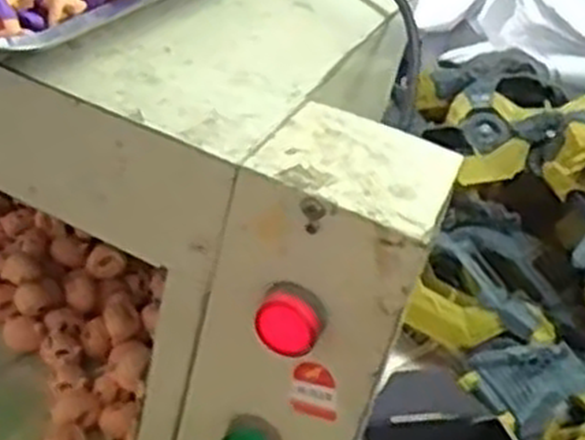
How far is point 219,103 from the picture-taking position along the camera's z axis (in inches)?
17.22

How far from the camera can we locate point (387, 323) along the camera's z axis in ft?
1.326

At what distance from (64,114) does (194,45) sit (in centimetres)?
9.3

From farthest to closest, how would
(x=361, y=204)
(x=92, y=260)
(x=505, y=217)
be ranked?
(x=505, y=217) > (x=92, y=260) > (x=361, y=204)

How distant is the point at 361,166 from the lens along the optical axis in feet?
1.372

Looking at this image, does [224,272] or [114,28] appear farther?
[114,28]

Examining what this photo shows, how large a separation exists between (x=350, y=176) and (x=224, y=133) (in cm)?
5.9

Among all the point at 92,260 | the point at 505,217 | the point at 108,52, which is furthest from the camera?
the point at 505,217

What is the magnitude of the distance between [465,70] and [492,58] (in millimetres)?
33

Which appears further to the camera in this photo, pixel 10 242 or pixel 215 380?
pixel 10 242

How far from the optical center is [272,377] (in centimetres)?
44.6

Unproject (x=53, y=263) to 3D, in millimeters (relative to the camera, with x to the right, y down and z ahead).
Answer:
(-183, 34, 702)

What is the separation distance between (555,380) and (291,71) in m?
0.292

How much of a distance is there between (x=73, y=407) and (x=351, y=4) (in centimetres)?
31.4

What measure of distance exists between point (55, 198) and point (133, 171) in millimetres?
50

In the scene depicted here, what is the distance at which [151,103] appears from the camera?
0.425 metres

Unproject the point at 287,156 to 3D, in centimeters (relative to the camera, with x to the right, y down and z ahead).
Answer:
(-0.2, -2.8, 41.3)

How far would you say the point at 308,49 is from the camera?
51.8 centimetres

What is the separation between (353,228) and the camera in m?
0.389

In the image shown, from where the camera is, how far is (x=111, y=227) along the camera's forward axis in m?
0.442

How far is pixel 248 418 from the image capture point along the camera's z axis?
0.462m

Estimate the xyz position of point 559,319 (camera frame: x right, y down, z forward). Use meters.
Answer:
(0.200, 0.073, 0.755)

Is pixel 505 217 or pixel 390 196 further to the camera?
pixel 505 217
